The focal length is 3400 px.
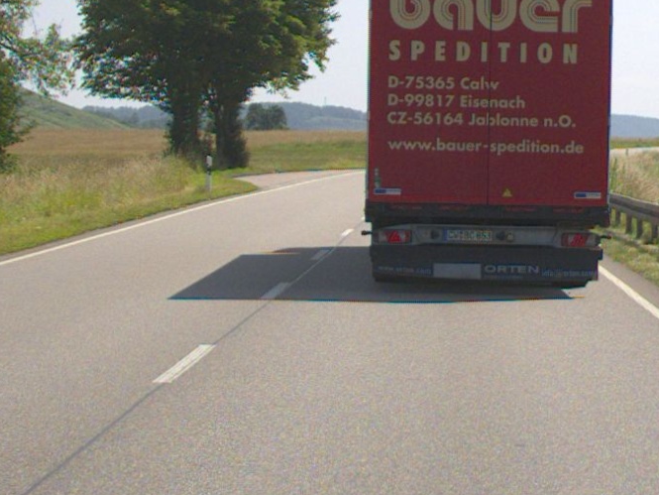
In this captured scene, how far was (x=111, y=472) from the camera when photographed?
1566 cm

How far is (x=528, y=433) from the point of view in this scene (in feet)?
59.0

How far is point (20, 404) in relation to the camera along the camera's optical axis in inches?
777

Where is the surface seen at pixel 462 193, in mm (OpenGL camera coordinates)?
(1352, 544, -34576)

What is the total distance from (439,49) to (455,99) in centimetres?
54

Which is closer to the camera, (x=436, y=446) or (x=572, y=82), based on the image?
(x=436, y=446)

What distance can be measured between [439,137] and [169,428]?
54.2ft

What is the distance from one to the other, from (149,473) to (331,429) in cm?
266

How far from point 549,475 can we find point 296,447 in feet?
5.76

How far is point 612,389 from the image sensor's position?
843 inches

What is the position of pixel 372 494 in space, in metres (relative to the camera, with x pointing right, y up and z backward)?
(0.19, -1.07, -14.88)

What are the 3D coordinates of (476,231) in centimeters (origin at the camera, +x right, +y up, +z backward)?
(149, 16, -3459)

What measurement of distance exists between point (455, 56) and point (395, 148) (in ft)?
3.92

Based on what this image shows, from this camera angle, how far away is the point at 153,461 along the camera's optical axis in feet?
53.5

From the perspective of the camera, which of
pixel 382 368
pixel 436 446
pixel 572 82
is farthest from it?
pixel 572 82

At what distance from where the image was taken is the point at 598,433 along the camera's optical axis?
18.0 metres

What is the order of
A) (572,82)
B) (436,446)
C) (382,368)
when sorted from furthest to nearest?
(572,82), (382,368), (436,446)

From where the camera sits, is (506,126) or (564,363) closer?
(564,363)

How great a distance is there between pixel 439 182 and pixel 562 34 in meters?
1.95

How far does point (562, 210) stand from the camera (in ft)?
113

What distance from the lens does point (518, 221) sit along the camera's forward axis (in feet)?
114

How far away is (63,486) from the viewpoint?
49.7 ft

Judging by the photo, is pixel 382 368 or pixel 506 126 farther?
pixel 506 126
